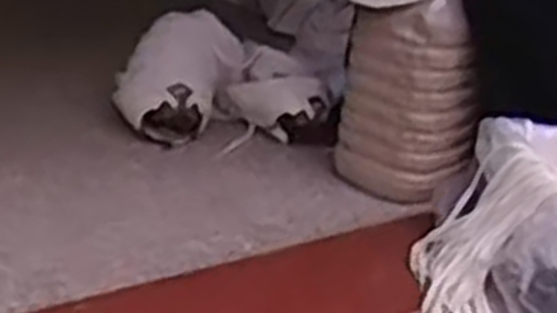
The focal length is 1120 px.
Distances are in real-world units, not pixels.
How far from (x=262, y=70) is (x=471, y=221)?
52.6 centimetres

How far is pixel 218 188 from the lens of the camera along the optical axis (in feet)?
5.206

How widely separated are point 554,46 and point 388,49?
0.220m

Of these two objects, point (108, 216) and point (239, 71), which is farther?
point (239, 71)

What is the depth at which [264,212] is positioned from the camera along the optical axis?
1.530m

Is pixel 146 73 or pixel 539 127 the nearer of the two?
pixel 539 127

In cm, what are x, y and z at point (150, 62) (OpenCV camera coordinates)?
(-19.2, -14.1, 169.6)

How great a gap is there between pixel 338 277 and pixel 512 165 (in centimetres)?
25.4

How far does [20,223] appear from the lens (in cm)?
140.8

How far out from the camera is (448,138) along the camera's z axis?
1.502 meters

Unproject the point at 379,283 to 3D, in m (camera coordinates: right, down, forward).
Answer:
(0.125, 0.158, 1.387)

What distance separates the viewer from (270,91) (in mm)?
1697

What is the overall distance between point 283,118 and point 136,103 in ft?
0.722

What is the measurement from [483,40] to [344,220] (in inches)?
12.15

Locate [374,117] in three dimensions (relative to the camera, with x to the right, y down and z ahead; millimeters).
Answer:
(133, -54, 1546)

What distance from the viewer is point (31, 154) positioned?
5.296ft

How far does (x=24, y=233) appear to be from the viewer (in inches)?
54.75

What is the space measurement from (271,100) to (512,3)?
40.4 cm

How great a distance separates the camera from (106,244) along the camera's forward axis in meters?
1.397

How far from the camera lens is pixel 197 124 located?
1.669 m
